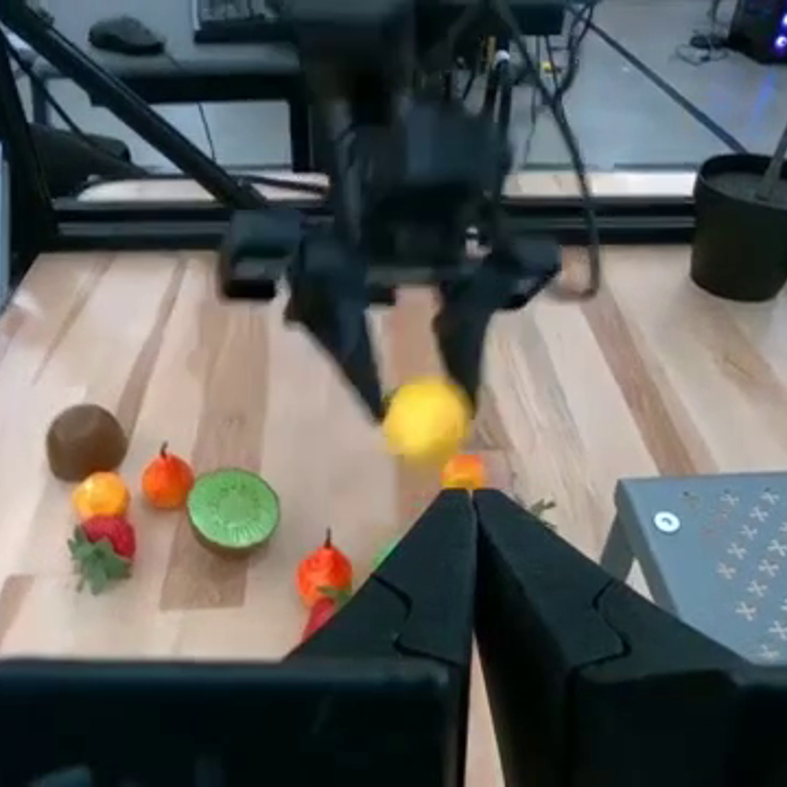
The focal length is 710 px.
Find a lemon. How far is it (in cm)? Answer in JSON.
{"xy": [427, 420], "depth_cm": 32.6}
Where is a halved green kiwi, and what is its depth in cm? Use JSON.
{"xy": [230, 510], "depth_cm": 39.5}
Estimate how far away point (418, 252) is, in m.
0.361
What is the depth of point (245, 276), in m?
0.345
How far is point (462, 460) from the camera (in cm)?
44.0
